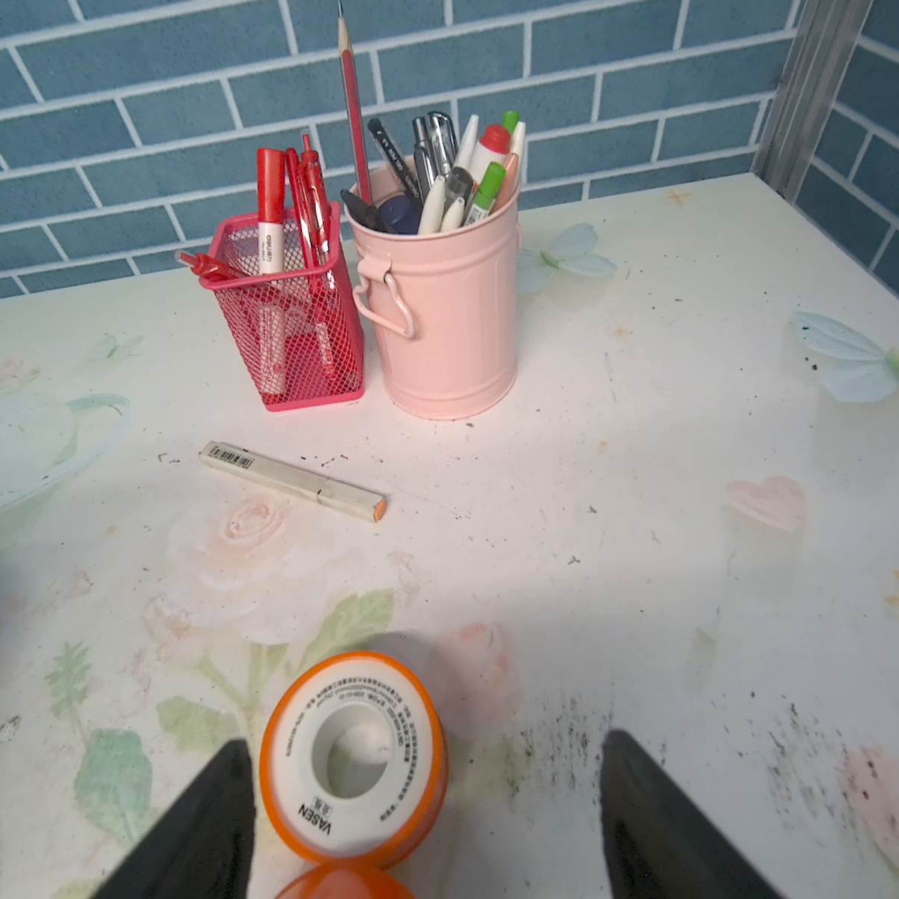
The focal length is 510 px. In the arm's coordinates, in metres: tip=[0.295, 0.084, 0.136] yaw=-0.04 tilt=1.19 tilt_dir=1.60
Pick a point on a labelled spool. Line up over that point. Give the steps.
Labelled spool: pixel (363, 813)
Where the gripper would land: (469, 850)
Offset right in the image ≈ -0.036 m
Offset up in the image ≈ 0.008 m
Image right, in the arm's axes = (cos(yaw), sin(yaw)) = (cos(-0.04), sin(-0.04)) = (0.999, -0.040)
Image up, in the arm's axes = (-sin(yaw), cos(yaw)) = (0.040, 0.999)
Move = offset right × image right + offset up × image up = -0.036 × (0.999, -0.040) + 0.008 × (0.040, 0.999) = (-0.036, 0.009) m
Target = tip + move = (0.295, 0.084) + (-0.036, 0.009) = (0.259, 0.093) m
Distance to move = √((-0.036)² + 0.009²) = 0.037 m
Lined up before the move (within 0.02 m)? 0.037 ≥ 0.02, so no
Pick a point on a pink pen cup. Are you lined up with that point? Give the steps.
Pink pen cup: pixel (433, 291)
Where the gripper would land: (469, 850)
Offset right in the image ≈ 0.001 m
Offset up in the image ≈ 0.213 m
Image right, in the arm's axes = (cos(yaw), sin(yaw)) = (cos(-0.04), sin(-0.04)) = (0.999, -0.040)
Image up, in the arm's axes = (-sin(yaw), cos(yaw)) = (0.040, 0.999)
Move = offset right × image right + offset up × image up = 0.001 × (0.999, -0.040) + 0.213 × (0.040, 0.999) = (0.010, 0.213) m
Target = tip + move = (0.295, 0.084) + (0.010, 0.213) = (0.305, 0.297) m
Distance to move = √(0.010² + 0.213²) = 0.213 m
Lined up (within 0.02 m)? 0.213 ≥ 0.02, so no
